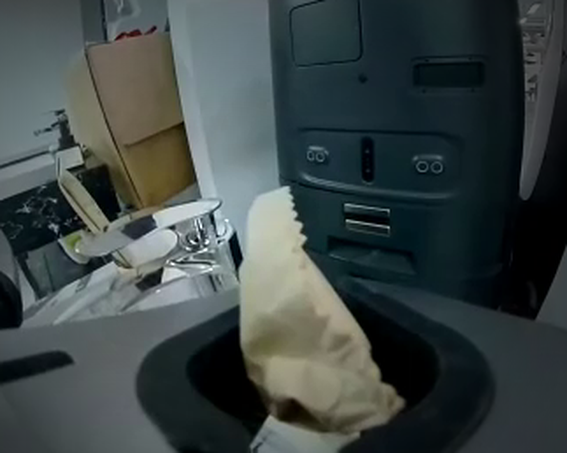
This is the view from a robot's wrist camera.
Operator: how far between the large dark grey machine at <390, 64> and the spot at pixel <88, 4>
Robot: 1.686 m.
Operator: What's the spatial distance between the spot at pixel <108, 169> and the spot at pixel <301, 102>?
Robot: 0.564 m.
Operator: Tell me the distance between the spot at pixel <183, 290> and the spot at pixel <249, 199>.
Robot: 0.664 m.
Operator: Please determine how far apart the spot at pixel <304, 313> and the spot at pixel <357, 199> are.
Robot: 0.486 m.
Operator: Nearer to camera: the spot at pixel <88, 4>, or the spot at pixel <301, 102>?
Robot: The spot at pixel <301, 102>.
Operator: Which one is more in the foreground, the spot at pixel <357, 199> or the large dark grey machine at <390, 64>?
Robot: The large dark grey machine at <390, 64>.
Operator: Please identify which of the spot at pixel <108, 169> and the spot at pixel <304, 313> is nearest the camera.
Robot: The spot at pixel <304, 313>.
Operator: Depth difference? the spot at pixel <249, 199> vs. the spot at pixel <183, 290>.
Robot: 0.651 m.
